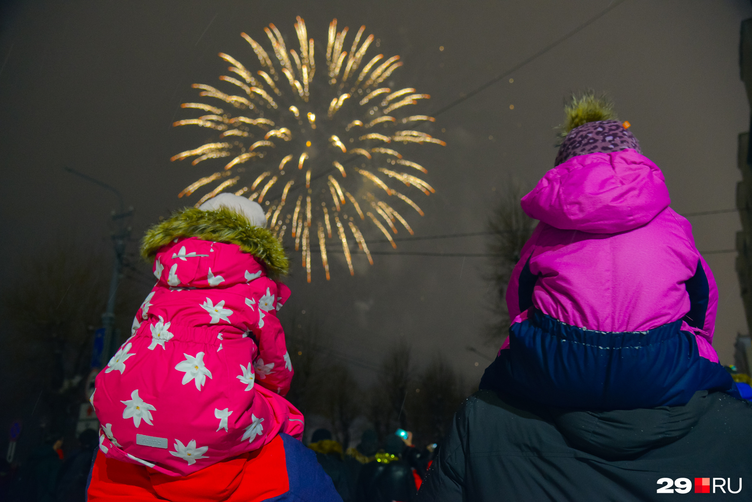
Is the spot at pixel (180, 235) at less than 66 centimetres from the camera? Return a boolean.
False
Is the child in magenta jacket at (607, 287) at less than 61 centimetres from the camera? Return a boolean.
False
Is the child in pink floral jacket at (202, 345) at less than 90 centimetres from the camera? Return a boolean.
False
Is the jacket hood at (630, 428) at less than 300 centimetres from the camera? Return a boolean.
True
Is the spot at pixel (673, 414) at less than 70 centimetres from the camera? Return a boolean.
False
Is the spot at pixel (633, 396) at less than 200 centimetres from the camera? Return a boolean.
True
